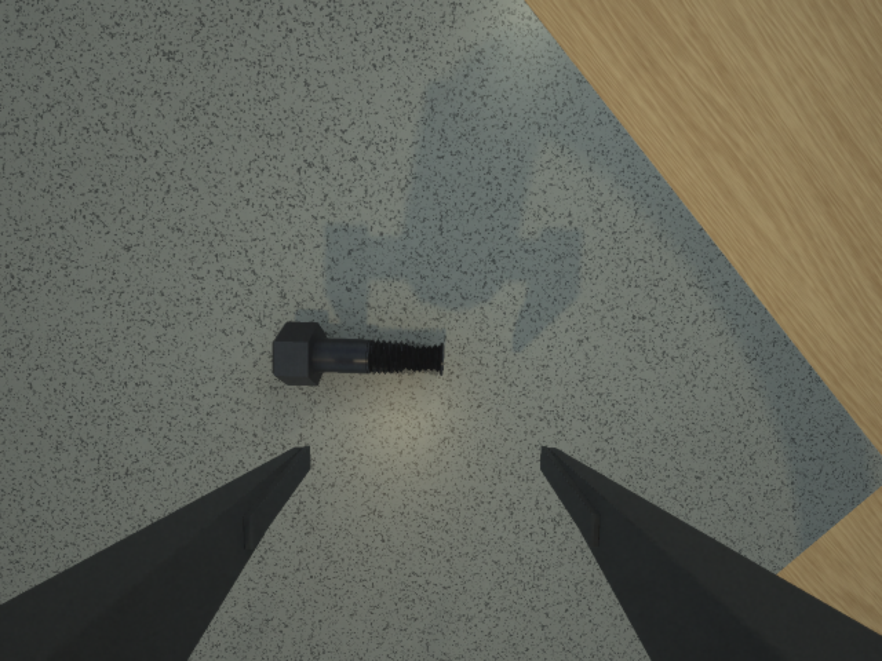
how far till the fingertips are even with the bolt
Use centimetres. About 5.6 centimeters.
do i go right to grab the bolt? No.
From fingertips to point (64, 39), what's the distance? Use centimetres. About 29.0 centimeters.
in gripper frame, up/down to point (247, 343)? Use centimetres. Up by 3.4 centimeters.
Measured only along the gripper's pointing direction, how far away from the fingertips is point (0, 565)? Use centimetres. About 8.0 centimeters.
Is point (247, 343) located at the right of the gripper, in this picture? No.
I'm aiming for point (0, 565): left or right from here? Left.
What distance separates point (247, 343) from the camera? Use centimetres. About 20.1 centimeters.
